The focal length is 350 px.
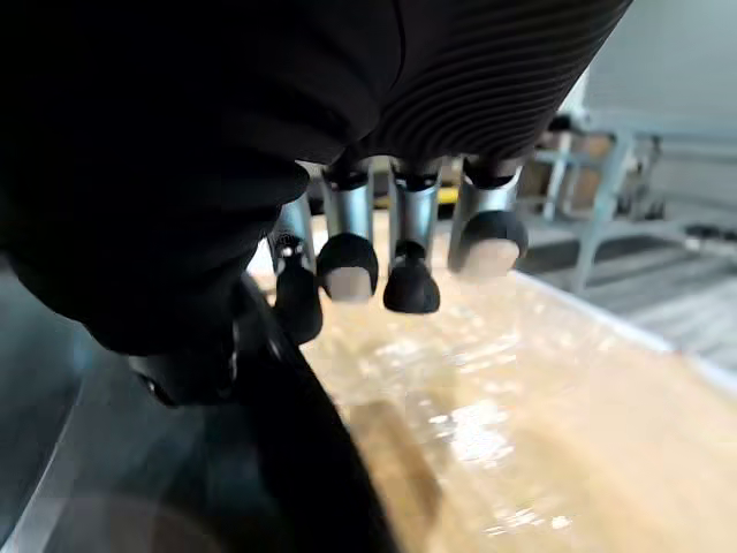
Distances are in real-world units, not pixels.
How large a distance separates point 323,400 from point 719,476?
0.143 metres

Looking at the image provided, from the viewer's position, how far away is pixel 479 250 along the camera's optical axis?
0.110 metres

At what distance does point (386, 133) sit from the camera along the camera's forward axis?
2.95 inches

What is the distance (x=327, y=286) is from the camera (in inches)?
4.86

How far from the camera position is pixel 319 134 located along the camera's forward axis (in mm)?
55

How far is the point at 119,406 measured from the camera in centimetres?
14.6

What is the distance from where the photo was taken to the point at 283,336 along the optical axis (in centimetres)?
10.1

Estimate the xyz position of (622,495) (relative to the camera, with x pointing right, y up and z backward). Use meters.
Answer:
(0.088, -0.069, -0.115)

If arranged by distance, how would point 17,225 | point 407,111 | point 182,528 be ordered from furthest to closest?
point 182,528 → point 407,111 → point 17,225

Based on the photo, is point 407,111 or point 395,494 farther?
point 395,494

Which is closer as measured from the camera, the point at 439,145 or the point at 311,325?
the point at 439,145

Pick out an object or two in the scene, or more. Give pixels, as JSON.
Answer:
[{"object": "film-covered cardboard", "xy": [518, 403]}]

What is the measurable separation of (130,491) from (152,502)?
15 mm

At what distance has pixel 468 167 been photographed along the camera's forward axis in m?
0.101

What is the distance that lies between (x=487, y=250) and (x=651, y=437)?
105mm

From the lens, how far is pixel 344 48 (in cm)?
4.7

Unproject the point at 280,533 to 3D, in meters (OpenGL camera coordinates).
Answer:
(-0.021, -0.066, -0.094)

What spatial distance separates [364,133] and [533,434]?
0.130 meters
